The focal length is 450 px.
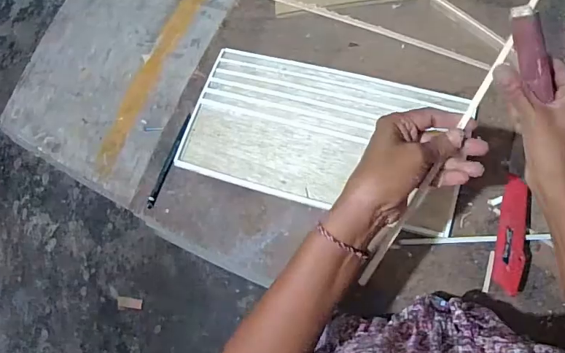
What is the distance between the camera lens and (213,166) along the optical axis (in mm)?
546

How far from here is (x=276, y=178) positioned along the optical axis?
1.720 ft

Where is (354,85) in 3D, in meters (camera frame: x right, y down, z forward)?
(0.086, -0.111, 0.535)

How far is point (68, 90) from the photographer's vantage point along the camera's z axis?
2.430ft

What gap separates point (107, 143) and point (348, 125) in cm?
39.4

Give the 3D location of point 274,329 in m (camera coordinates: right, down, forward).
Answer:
(-0.009, 0.120, 0.342)

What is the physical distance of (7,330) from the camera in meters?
1.748

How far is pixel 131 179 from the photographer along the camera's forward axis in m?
0.644

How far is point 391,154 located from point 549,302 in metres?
0.276

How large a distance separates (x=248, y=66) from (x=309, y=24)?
98 mm

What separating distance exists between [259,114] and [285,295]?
10.64 inches

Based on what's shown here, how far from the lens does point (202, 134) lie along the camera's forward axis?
562 mm

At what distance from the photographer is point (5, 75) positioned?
7.262ft

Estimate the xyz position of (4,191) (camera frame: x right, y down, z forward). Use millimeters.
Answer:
(-1414, 87, 1936)

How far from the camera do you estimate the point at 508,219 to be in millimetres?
428

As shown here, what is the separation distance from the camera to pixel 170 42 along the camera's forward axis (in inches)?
27.43
